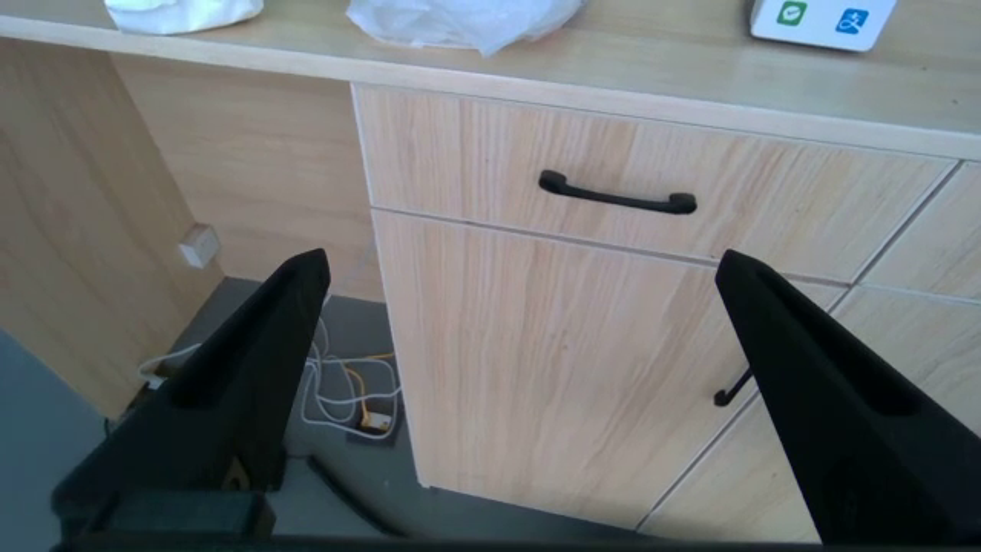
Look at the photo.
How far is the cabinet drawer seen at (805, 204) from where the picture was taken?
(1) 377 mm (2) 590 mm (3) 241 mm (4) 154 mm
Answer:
1
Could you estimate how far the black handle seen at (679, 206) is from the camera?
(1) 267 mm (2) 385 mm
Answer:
2
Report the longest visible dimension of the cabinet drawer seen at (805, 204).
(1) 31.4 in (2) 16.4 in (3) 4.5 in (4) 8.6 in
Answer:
2
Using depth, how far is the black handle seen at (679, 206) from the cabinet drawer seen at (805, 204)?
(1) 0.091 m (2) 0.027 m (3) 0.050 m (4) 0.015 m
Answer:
1
